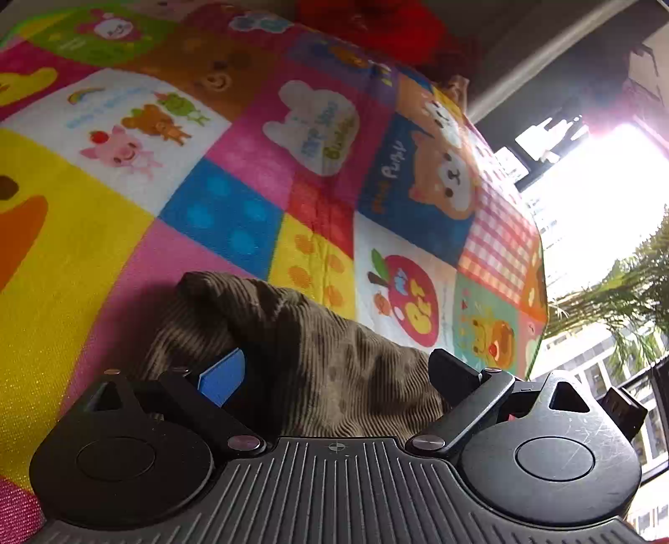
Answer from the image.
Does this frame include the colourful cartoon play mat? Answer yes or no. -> Yes.
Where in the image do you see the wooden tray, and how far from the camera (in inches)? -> Wooden tray not found.
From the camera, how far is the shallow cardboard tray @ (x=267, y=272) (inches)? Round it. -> Not found.
